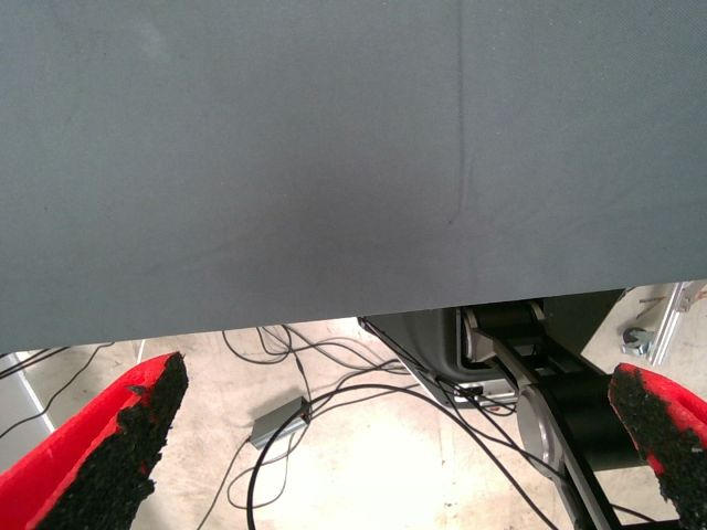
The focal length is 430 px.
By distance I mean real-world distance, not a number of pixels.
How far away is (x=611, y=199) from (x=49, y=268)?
37.7 centimetres

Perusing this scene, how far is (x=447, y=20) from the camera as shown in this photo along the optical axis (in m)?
0.236

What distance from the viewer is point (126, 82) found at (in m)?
0.241

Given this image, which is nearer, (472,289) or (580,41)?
(580,41)

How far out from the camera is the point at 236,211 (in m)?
0.275

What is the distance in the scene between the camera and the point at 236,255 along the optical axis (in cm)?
28.8

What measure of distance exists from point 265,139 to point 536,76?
164 mm

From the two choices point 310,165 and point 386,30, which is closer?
point 386,30

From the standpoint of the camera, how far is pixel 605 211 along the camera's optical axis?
0.947 ft

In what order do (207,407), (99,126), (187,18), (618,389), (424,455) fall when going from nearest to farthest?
(618,389) → (187,18) → (99,126) → (207,407) → (424,455)

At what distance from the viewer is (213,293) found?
298 mm

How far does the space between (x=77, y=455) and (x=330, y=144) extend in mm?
221

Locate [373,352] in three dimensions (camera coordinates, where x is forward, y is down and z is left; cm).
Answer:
(121.9, 23.1, -3.7)

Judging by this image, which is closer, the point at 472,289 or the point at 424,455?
the point at 472,289

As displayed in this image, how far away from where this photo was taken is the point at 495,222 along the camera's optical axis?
287mm

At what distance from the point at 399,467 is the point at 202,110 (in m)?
1.382

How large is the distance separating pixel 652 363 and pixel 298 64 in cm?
141.3

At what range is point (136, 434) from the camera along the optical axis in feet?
0.248

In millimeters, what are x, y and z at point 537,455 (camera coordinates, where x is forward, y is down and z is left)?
(589, 254, -243)

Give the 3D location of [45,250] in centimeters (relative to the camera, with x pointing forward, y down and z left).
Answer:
(27.9, -1.4, 20.6)

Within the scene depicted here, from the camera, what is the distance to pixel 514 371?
0.701 metres

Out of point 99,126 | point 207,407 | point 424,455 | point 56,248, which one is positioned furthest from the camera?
point 424,455

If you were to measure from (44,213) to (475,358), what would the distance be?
828 mm
